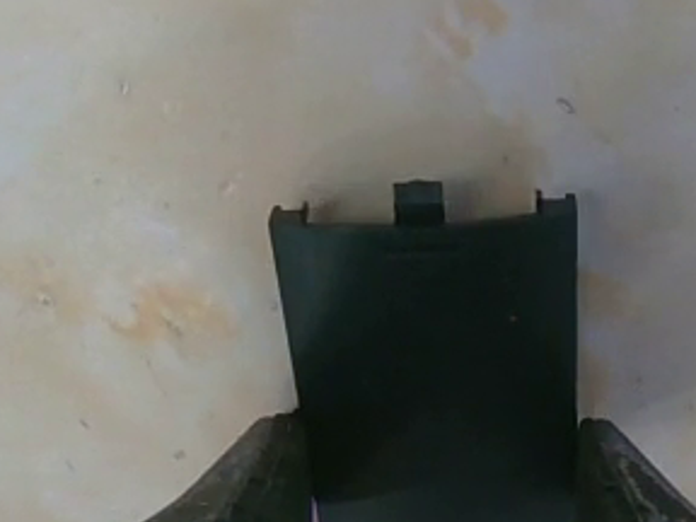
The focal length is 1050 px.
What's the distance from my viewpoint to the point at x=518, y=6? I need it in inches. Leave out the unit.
5.0
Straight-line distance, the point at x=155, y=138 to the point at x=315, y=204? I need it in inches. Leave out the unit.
0.9
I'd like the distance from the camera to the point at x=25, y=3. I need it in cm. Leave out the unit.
13.0
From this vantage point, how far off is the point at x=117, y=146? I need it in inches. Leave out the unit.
5.4
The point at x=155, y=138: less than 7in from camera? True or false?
true
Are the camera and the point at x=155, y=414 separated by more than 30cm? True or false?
false
